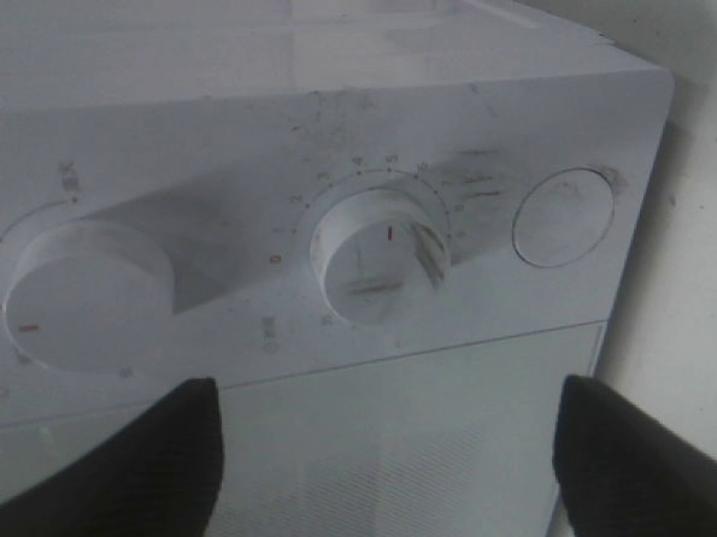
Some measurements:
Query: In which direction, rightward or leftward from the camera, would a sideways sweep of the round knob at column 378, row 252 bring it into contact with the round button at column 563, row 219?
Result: rightward
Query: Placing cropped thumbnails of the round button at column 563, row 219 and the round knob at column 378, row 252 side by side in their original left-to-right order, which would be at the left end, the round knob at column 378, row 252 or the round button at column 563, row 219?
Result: the round knob
